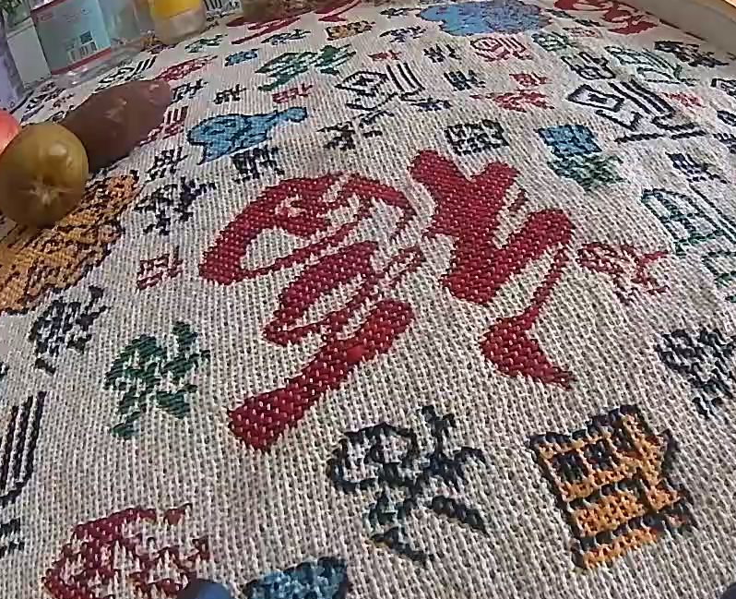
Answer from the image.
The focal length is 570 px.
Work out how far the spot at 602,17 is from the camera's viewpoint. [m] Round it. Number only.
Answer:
0.36
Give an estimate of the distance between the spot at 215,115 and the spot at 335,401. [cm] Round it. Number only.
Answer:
21
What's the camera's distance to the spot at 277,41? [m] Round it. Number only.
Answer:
0.38
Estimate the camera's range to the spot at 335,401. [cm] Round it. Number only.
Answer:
14
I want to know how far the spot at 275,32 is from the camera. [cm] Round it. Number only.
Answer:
40
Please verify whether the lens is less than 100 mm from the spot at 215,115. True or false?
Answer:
False
